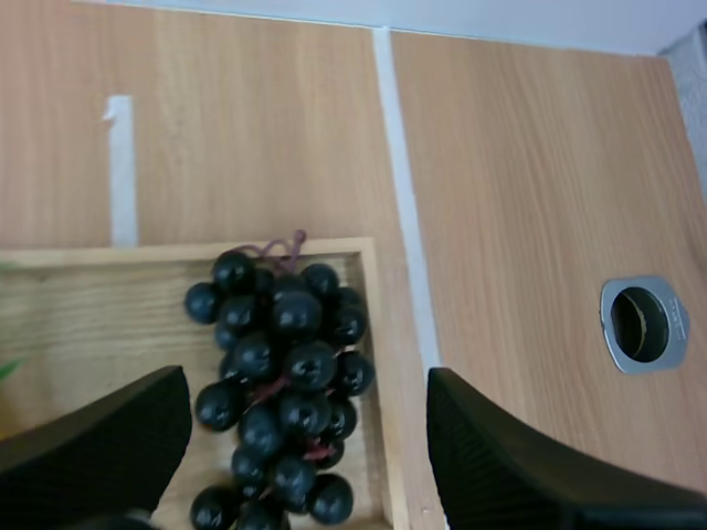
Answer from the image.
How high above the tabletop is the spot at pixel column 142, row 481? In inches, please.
5.4 inches
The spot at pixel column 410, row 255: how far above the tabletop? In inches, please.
0.0 inches
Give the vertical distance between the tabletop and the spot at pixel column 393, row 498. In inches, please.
1.0 inches
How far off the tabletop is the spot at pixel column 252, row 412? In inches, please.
2.1 inches
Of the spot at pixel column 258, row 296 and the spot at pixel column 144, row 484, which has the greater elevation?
the spot at pixel column 144, row 484
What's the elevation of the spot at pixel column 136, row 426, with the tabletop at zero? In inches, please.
5.5 inches
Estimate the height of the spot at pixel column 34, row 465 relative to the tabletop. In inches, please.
6.6 inches
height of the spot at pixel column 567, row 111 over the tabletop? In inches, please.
0.0 inches
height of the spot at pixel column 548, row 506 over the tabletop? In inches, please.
7.6 inches
